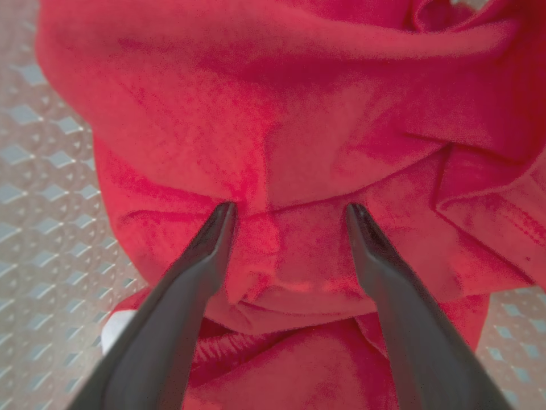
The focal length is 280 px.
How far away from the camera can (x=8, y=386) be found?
9.4cm

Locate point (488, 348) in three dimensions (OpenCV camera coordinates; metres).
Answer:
(0.119, 0.080, 0.147)

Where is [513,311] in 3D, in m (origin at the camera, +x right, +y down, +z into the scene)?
(0.126, 0.056, 0.138)

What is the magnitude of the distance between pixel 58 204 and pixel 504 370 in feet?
0.715

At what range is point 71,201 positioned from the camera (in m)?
0.103

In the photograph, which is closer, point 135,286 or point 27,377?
point 27,377

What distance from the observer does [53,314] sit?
4.21 inches

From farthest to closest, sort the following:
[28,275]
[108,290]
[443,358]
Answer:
1. [108,290]
2. [28,275]
3. [443,358]

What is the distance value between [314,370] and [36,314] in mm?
115

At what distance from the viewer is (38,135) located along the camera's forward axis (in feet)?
0.280

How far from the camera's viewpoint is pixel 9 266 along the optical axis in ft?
0.287

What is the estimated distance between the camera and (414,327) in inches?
2.48

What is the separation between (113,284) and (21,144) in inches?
2.97

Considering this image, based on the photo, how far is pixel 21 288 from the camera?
0.305ft

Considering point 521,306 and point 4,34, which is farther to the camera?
point 521,306

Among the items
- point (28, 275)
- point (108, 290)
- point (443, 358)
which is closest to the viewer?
point (443, 358)

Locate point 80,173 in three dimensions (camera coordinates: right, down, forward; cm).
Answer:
(-7.1, -1.2, 10.4)

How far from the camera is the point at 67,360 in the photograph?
0.116 metres

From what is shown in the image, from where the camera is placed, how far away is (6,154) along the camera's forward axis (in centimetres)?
7.9

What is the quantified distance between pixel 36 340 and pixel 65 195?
0.055 m

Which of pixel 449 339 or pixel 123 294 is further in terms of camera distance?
pixel 123 294

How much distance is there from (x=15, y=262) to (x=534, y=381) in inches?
8.66
